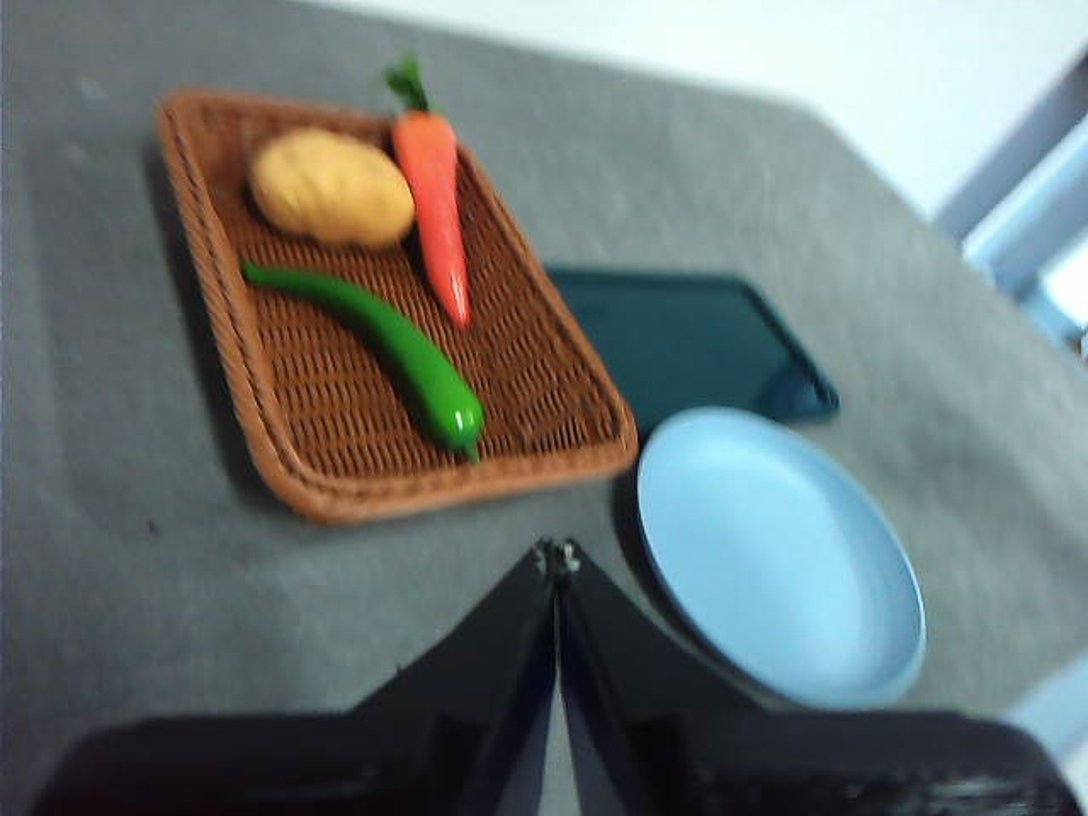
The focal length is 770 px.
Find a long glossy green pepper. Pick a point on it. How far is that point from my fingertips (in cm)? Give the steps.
Where the fingertips would meet: pixel (556, 565), depth ≈ 13.3 cm
Long glossy green pepper: pixel (413, 357), depth ≈ 40.2 cm
Forward = object depth − fingertip depth = 40.2 − 13.3 = 26.9 cm
Right of the fingertips ≈ -7.4 cm
Down from the fingertips ≈ -5.4 cm
Total distance = √(forward² + right² + down²) = √(26.9² + (-7.4)² + (-5.4)²) = 28.4 cm
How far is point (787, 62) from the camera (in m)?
1.057
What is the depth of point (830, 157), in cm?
102.4
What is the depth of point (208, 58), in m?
0.569
